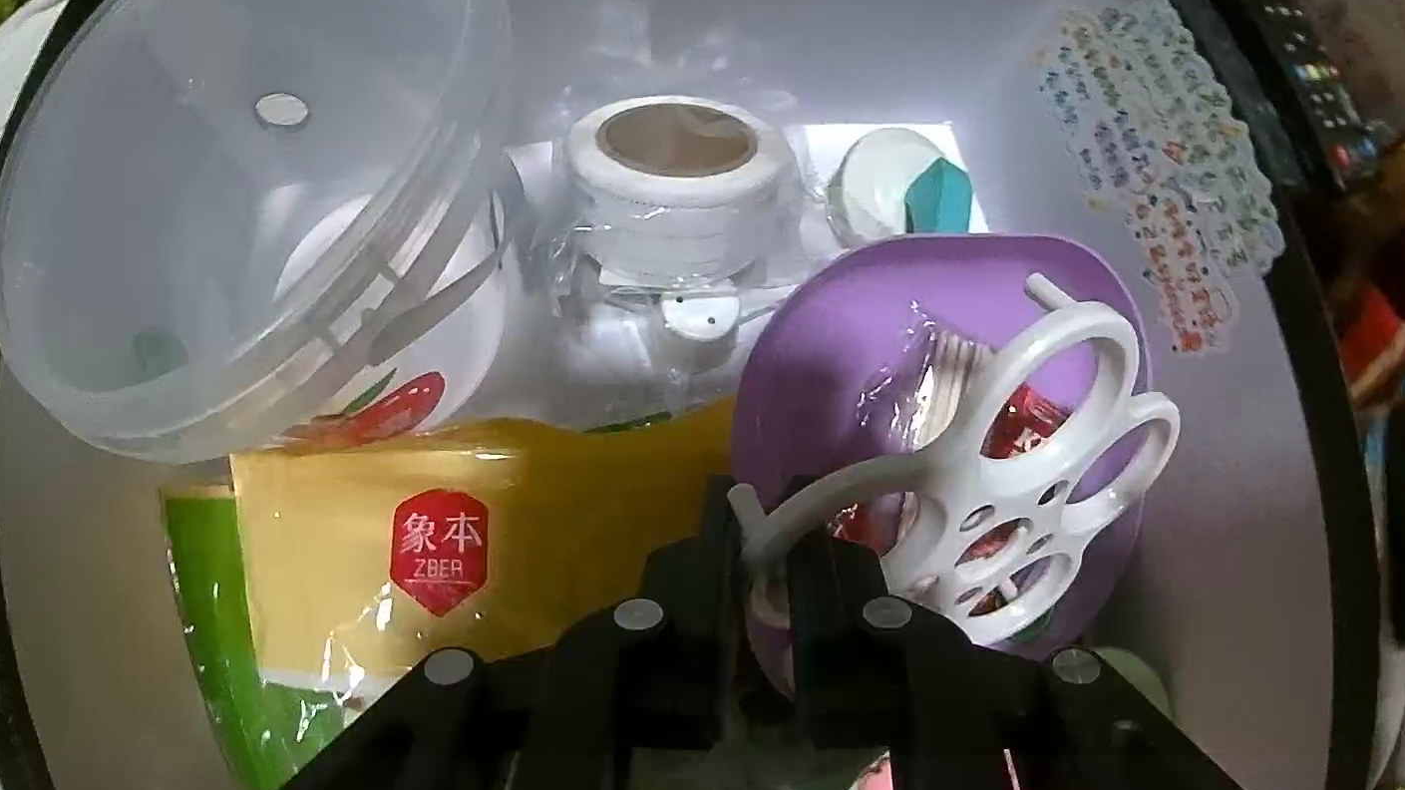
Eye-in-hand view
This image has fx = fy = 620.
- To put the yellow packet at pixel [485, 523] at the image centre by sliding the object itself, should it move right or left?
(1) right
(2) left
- 1
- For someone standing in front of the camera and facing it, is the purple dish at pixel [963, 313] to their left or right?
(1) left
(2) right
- 1
